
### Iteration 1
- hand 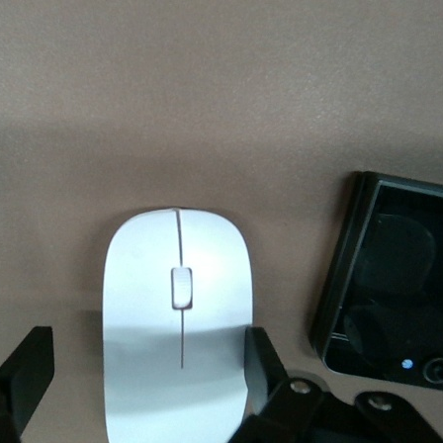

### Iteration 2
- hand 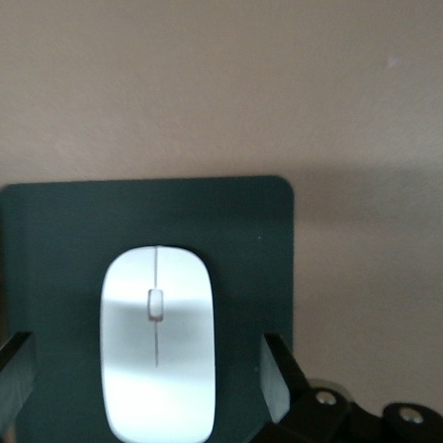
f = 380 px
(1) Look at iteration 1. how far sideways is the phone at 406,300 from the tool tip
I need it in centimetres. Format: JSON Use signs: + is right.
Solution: {"right_cm": 10.5}
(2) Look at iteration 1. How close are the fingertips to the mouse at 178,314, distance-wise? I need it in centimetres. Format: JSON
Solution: {"answer_cm": 3.6}
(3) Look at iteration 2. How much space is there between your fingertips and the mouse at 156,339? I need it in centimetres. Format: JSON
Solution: {"answer_cm": 3.1}
